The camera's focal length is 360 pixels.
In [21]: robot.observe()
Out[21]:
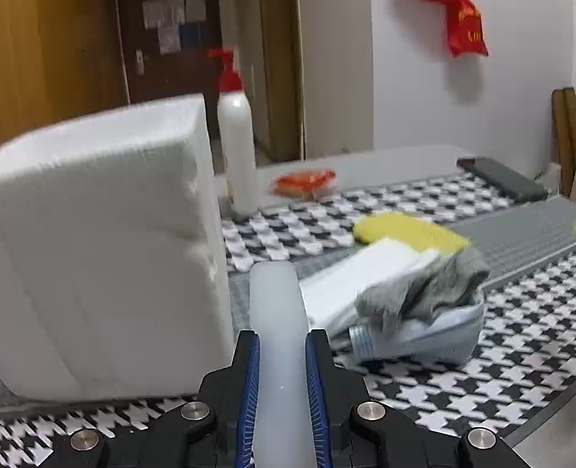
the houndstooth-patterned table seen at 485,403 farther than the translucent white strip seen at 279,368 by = 2.8 inches
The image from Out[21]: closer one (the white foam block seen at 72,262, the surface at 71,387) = the white foam block seen at 72,262
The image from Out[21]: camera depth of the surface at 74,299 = 6.5 inches
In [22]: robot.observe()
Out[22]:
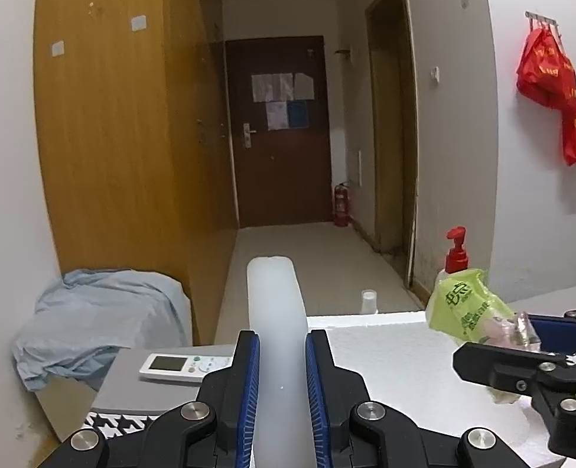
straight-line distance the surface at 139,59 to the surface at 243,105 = 101.2 inches
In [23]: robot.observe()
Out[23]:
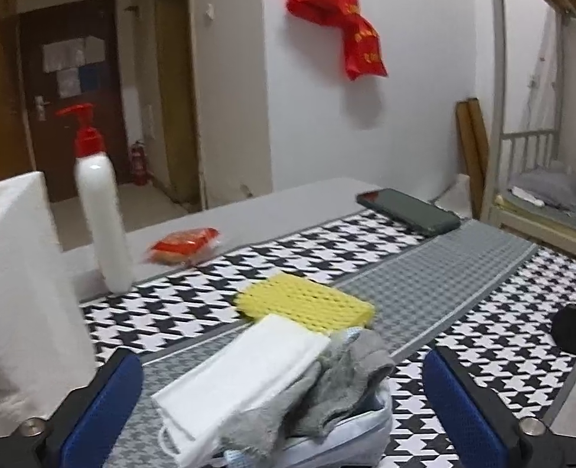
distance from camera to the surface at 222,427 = 5.5 inches
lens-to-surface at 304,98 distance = 56.9 inches
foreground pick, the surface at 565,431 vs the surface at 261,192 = the surface at 565,431
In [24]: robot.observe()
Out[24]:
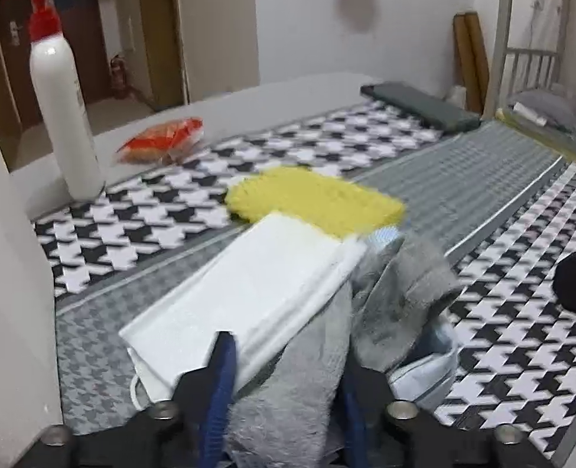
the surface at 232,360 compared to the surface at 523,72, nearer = the surface at 232,360
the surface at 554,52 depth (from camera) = 55.4 inches
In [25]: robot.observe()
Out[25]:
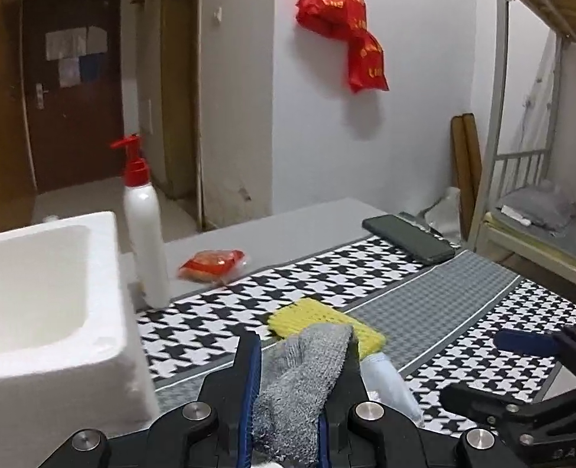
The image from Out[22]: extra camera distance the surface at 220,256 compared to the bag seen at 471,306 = 88.6 inches
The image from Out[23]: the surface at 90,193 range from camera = 12.2 inches
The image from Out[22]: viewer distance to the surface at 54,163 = 48.8 inches
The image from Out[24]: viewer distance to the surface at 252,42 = 49.1 inches
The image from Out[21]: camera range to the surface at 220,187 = 21.0 inches
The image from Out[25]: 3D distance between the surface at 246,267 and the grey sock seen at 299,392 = 16.6 inches
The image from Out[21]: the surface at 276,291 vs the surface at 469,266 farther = the surface at 469,266
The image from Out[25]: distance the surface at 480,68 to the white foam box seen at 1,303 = 106.5 inches
